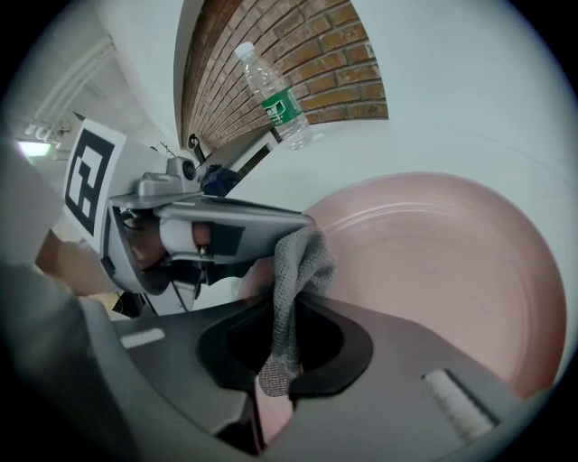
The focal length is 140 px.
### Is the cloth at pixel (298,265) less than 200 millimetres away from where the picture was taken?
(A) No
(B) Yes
(B) Yes

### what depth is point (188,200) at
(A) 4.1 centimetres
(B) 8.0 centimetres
(B) 8.0 centimetres

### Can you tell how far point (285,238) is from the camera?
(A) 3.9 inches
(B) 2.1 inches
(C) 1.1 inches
(A) 3.9 inches

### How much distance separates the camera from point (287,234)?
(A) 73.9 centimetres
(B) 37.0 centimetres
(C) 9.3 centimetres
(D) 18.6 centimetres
(C) 9.3 centimetres

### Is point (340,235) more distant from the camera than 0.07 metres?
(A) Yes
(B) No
(A) Yes

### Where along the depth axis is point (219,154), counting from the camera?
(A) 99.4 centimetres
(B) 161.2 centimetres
(A) 99.4 centimetres

